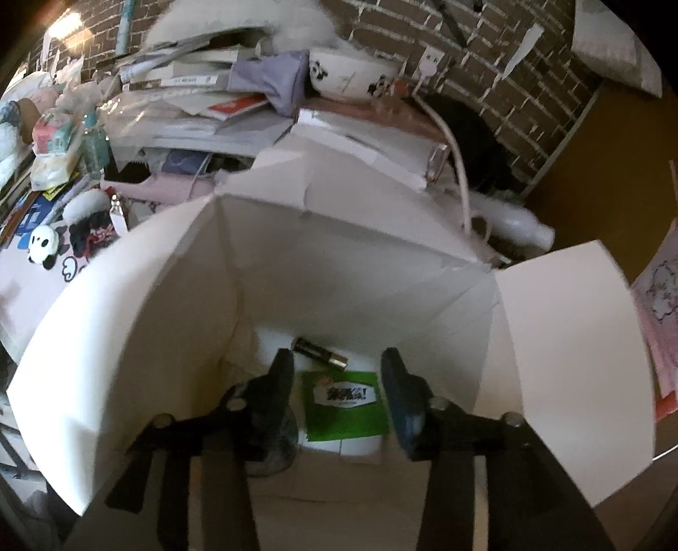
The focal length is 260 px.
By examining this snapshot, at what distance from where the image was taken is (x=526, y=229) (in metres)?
0.28

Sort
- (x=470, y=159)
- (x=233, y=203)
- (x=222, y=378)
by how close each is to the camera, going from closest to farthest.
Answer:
(x=233, y=203) < (x=222, y=378) < (x=470, y=159)

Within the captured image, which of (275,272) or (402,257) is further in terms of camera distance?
(275,272)

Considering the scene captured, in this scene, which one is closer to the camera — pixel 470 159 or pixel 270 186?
pixel 270 186

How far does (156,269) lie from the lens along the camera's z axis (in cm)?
7.9

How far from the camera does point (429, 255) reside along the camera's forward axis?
12.1 cm

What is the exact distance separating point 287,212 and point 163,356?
0.08m

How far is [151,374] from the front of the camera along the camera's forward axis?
78 mm

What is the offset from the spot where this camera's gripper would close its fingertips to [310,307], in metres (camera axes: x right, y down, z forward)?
(-0.020, -0.023, 0.046)

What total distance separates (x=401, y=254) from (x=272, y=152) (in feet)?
0.34

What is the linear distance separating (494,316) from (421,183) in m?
0.18

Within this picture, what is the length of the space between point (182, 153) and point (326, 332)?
12.31 inches

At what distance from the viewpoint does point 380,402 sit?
21.5 centimetres

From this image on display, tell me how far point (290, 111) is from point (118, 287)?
0.989 ft

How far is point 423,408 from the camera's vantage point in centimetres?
7.4

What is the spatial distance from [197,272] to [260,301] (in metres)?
0.07

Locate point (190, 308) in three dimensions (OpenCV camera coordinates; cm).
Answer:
(-7.0, 1.0, 10.9)

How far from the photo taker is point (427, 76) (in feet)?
1.24

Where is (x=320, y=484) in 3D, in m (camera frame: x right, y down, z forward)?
(-0.014, 0.154, 0.160)

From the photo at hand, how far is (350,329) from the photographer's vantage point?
19.3cm

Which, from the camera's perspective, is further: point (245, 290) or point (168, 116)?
point (168, 116)

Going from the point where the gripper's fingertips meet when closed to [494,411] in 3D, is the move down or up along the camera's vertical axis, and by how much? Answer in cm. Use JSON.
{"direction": "down", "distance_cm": 2.3}

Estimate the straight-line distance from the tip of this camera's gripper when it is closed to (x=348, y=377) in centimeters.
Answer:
10.2

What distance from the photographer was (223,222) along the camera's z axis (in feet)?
0.39

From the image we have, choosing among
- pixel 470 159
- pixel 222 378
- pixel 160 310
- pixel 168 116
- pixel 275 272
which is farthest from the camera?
pixel 470 159

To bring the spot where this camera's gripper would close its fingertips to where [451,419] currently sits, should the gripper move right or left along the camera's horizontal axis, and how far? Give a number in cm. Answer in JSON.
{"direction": "right", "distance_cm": 3.4}

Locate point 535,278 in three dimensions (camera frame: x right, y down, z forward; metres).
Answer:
(0.101, -0.005, 0.105)
